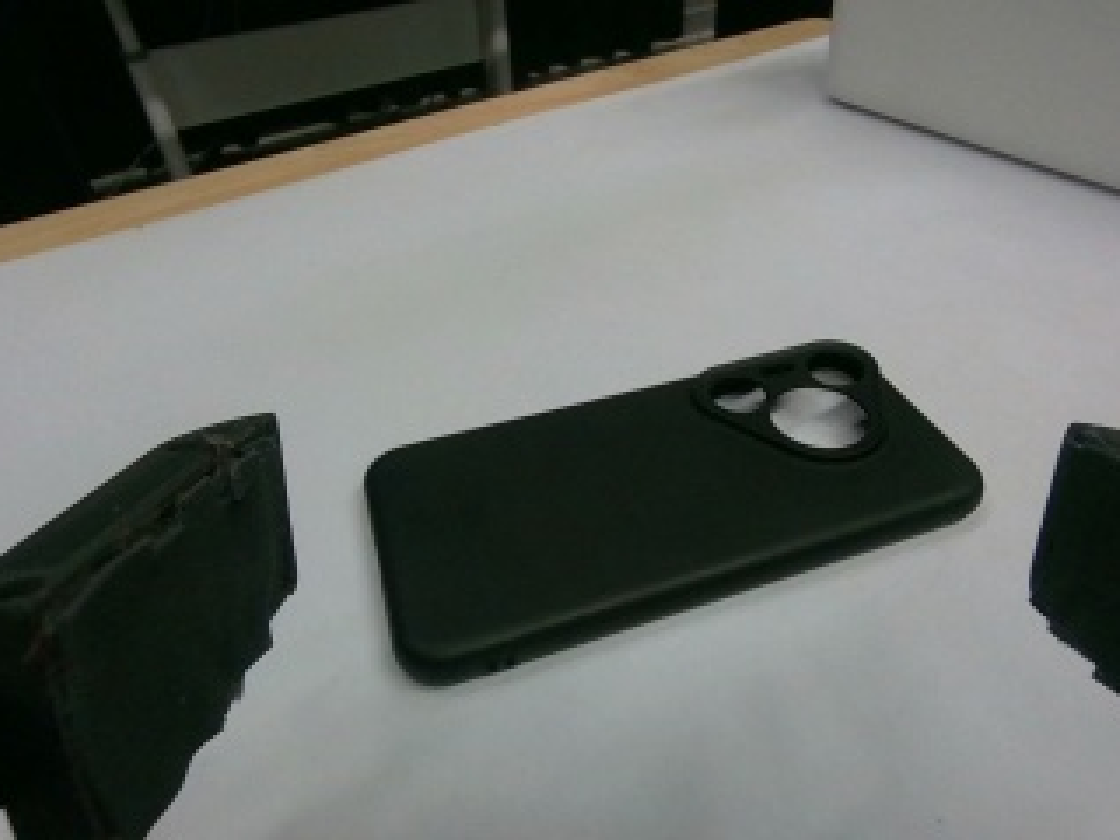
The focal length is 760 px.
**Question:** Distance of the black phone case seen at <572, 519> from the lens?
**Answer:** The camera is 19.8cm from the black phone case seen at <572, 519>.

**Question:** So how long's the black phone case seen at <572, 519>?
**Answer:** It's about 15.9cm long.

